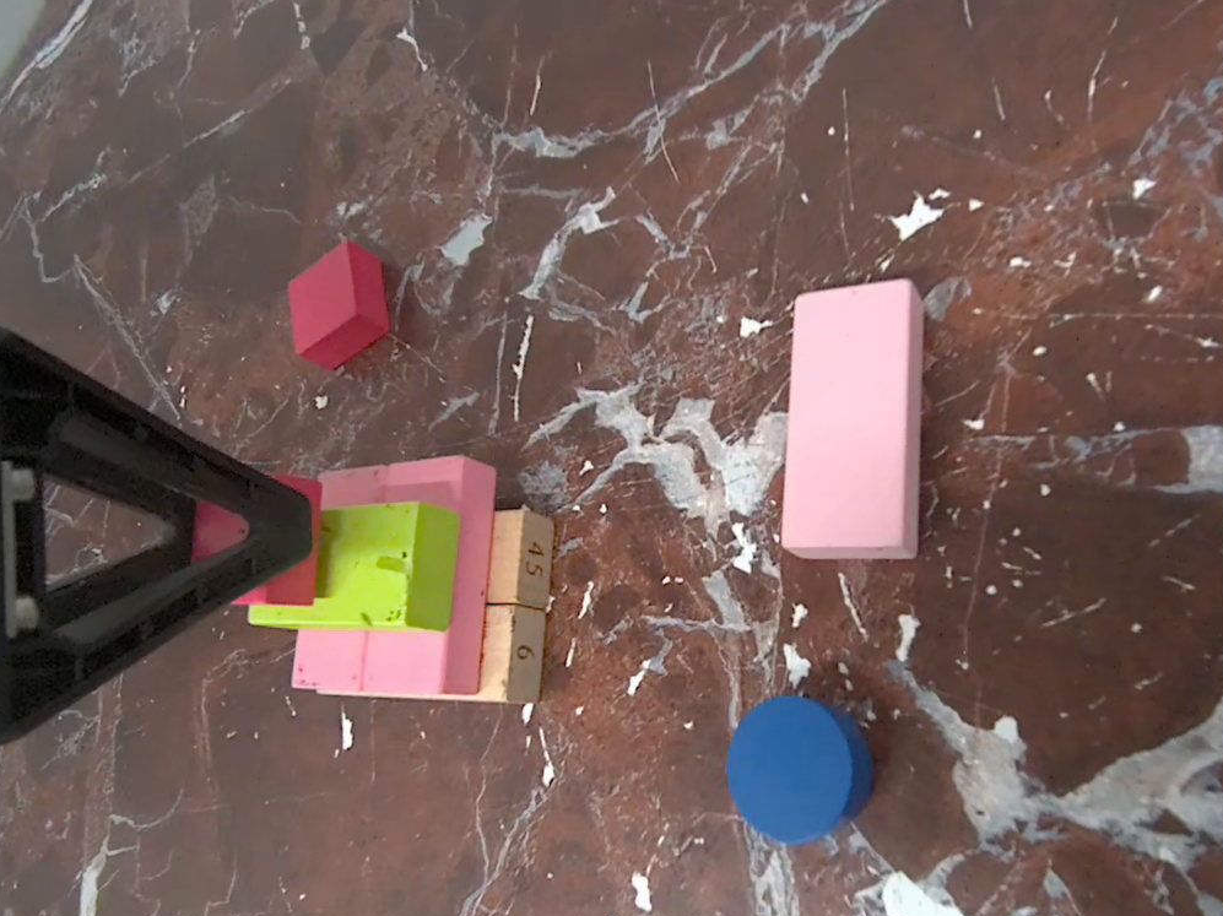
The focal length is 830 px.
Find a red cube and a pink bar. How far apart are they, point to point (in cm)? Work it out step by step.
Red cube: pixel (339, 291), depth ~ 28.7 cm
Pink bar: pixel (854, 428), depth ~ 19.4 cm
Offset in the image plane ~ 17.3 cm
Depth offset = 28.7 - 19.4 = 9.3 cm
Straight-line distance = sqrt(offset in the image plane**2 + depth offset**2) = sqrt(17.3**2 + 9.3**2) = 19.6 cm
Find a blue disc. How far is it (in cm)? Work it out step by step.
Pixel: (797, 755)
Edges: (731, 795), (862, 741)
Span in pixels = sqrt((862 - 731)**2 + (795 - 741)**2) = 142 px
Real span ~ 3.3 cm
Depth = focal length * real span / span in pixels = 830 * 3.3 / 142 = 19.3 cm
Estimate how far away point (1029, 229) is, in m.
0.200
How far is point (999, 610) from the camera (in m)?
0.187
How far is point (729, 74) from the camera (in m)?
0.248
